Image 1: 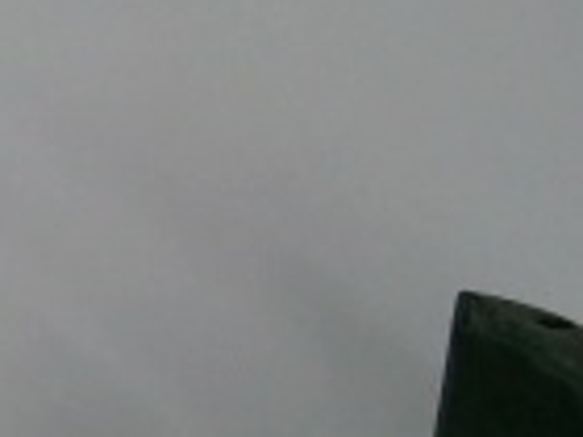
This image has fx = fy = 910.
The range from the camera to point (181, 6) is 23.8 cm.
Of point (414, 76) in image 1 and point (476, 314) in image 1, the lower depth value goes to point (476, 314) in image 1.
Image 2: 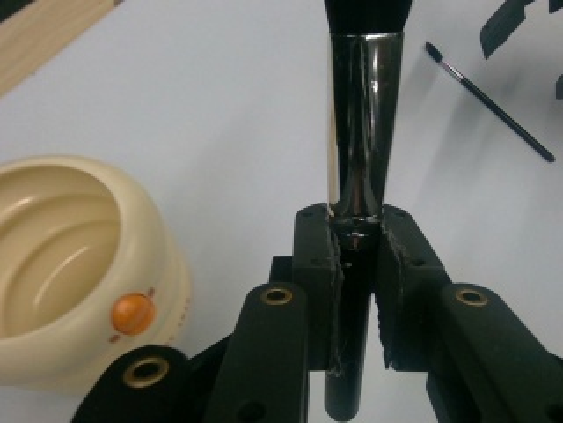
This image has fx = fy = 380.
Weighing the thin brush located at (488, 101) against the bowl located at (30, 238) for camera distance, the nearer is the bowl.
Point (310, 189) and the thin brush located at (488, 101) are 19.8 cm apart.
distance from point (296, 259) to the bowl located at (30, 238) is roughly 20.1 cm
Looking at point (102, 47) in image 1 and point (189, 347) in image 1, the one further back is point (102, 47) in image 1.
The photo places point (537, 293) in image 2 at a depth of 26.0 cm.
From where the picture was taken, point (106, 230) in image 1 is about 19.7 cm away.
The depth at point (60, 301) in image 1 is 18.6 cm.
